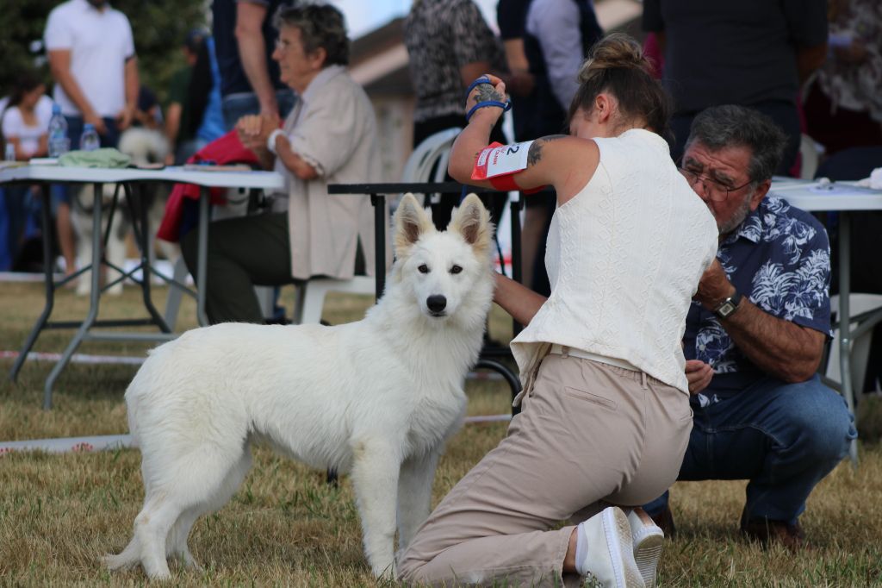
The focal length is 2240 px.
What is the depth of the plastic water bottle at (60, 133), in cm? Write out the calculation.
Endpoints: (56, 103), (56, 156)
Physical span ≈ 29.7 cm
Apparent span = 156 - 103 = 53 px
Distance from the camera = focal length · physical span / apparent span = 2240 · 29.7 / 53 = 1255.2 cm
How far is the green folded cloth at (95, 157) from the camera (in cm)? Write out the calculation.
Endpoints: (57, 158), (131, 159)
Physical span ≈ 33.8 cm
Apparent span = √((131 - 57)² + (159 - 158)²) = 74 px
Distance from the camera = focal length · physical span / apparent span = 2240 · 33.8 / 74 = 1023.1 cm
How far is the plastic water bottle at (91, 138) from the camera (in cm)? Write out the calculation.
Endpoints: (89, 123), (89, 150)
Physical span ≈ 15.5 cm
Apparent span = 150 - 123 = 27 px
Distance from the camera = focal length · physical span / apparent span = 2240 · 15.5 / 27 = 1285.9 cm
